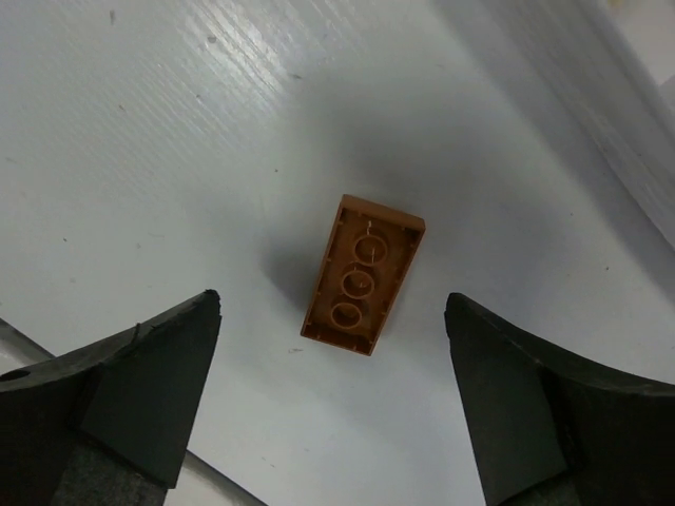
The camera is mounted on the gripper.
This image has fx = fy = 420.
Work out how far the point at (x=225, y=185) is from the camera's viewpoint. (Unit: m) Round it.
0.16 meters
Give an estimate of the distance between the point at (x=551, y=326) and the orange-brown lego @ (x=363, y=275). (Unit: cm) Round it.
8 centimeters
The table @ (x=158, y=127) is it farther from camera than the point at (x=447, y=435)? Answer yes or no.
no
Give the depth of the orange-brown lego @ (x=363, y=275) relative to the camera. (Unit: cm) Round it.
16 centimeters
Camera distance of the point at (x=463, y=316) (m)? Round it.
0.13 meters
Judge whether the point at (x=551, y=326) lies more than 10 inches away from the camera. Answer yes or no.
no
